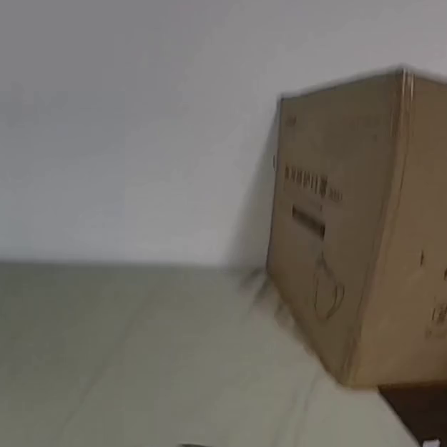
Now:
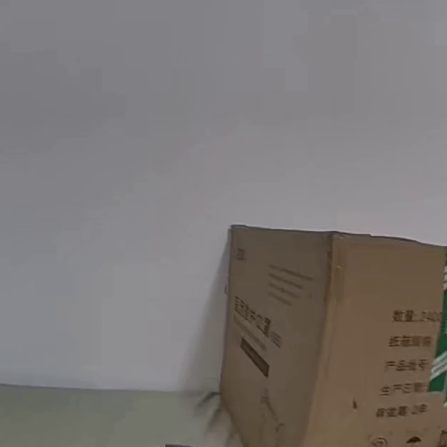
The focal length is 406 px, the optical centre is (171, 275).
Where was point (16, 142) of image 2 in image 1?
[50, 12]
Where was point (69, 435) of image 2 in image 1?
[111, 305]
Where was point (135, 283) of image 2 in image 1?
[179, 151]
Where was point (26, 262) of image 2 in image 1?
[63, 133]
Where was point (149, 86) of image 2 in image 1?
out of view
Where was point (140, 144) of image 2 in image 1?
[182, 8]
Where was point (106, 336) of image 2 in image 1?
[148, 208]
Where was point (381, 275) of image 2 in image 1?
out of view
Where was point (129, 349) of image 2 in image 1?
[172, 221]
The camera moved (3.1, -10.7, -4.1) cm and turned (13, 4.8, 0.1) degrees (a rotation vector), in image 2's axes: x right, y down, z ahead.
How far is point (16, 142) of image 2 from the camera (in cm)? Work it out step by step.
Same point in image 1: (50, 12)
Lens distortion: too large to triangulate
Depth by eye ≈ 105.9 cm
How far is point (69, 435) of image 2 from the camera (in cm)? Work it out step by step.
Same point in image 1: (111, 305)
Lens distortion: too large to triangulate
Depth by eye ≈ 86.6 cm
